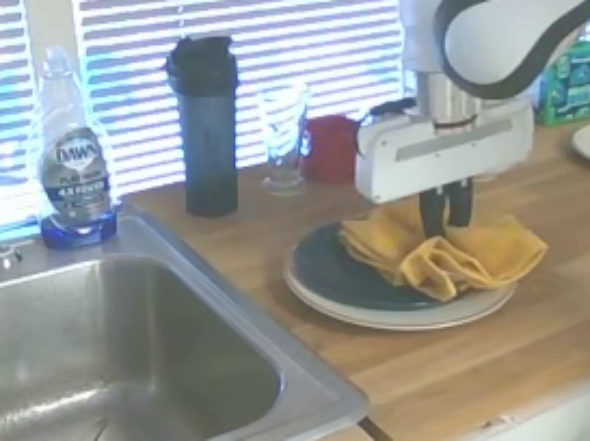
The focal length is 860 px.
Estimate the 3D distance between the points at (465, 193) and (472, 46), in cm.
25.2
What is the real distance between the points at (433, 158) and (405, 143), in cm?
3.8
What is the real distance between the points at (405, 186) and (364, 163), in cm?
5.1
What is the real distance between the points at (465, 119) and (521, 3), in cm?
19.9
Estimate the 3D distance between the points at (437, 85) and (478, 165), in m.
0.118
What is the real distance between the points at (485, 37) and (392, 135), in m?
0.175
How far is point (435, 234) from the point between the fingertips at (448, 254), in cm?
3.3
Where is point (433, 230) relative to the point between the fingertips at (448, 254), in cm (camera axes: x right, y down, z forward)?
-2.0, -2.6, -1.7
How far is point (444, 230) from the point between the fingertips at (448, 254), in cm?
4.1
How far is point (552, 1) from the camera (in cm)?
65.2
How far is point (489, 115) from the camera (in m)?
0.871
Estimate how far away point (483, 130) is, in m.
0.882
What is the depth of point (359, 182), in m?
0.869
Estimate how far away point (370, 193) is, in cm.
85.6
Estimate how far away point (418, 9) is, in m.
0.794
